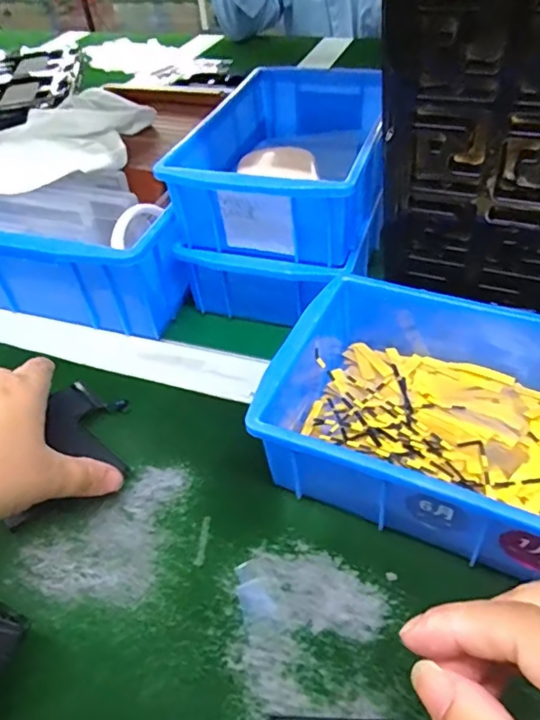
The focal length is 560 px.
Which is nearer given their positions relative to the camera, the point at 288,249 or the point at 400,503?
the point at 400,503

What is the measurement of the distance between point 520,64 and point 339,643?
0.272 meters

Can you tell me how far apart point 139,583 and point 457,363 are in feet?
0.740

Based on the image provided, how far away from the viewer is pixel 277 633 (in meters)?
0.263

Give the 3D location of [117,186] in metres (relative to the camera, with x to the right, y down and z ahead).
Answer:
(-0.119, -0.136, 0.434)

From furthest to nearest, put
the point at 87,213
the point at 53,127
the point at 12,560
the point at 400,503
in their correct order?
the point at 53,127
the point at 87,213
the point at 12,560
the point at 400,503

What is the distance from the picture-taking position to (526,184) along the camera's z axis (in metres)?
0.289

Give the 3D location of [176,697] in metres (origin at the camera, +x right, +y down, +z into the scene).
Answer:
(-0.041, 0.150, 0.246)

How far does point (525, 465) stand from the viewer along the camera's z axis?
291mm

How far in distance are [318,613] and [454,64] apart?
10.43 inches

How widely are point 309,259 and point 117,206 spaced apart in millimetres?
160

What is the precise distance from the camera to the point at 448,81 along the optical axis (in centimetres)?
26.1

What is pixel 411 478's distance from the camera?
24.8 centimetres

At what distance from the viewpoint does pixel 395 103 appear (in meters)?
0.278

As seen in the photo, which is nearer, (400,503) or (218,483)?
(400,503)

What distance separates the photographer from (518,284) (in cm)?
34.3

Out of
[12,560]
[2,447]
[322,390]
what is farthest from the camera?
[322,390]

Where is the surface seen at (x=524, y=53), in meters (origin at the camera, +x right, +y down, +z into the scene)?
(0.109, -0.131, 0.238)

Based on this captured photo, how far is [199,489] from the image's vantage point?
1.061ft

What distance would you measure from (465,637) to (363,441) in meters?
0.147

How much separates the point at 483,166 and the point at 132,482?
26.3 centimetres

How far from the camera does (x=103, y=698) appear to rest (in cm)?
24.7

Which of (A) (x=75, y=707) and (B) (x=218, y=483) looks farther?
(B) (x=218, y=483)
